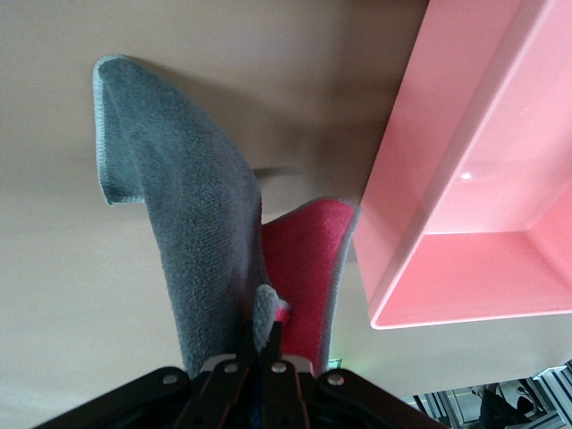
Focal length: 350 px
**Question:** Can you tell how far point x=128, y=108 is from the camera? A rough figure will do. Use a full sentence.
**Answer:** In this image, the depth of point x=128, y=108 is roughly 20 centimeters.

**Question:** is the cloth at pixel x=192, y=232 nearer to camera compared to point x=231, y=72
**Answer:** Yes

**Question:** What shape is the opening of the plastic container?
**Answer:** The visible part of its opening looks rectangular, with straight sides and a slightly rounded corner.

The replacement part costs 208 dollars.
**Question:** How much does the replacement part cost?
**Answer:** The replacement part costs 208 dollars.

**Question:** Is point x=416, y=238 less than 50 centimeters out from the lens?
**Answer:** Yes

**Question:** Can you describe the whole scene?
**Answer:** A black gripper at the bottom holds a cloth that is grey-blue on one side and red on the other, above a plain pale surface. A pink plastic bin sits at the right, partly out of frame. Some metal framing and dark equipment show in the lower right corner.

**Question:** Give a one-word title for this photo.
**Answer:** Gripping

